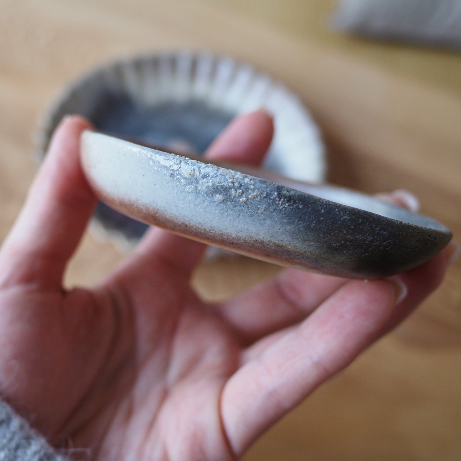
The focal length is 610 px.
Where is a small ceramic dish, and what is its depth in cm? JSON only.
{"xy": [261, 211], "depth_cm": 16.8}
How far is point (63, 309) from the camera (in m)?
0.22
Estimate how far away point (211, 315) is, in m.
0.25
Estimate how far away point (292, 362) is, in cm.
20.5
